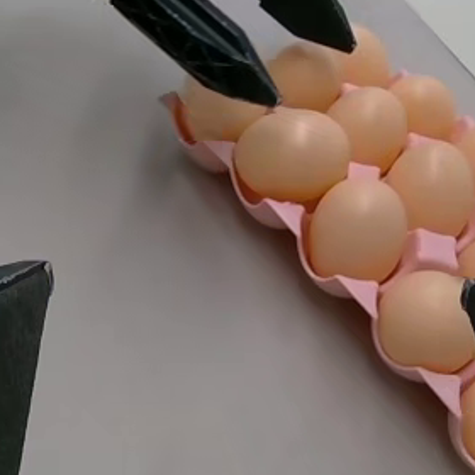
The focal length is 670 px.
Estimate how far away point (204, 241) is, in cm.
30.4
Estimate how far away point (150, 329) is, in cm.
26.7
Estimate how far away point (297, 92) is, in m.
0.326
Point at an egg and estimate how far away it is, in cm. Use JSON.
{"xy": [423, 326], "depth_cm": 24.2}
